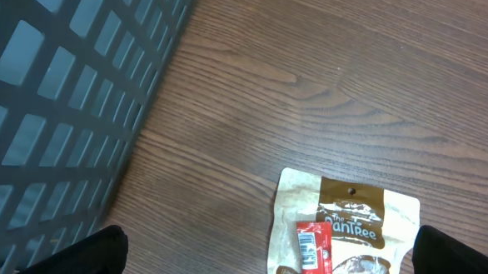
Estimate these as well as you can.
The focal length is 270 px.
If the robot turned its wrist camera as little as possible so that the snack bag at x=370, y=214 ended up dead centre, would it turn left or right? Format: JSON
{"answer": "right"}
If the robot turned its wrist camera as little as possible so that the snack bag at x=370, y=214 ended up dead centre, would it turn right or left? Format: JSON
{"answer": "right"}
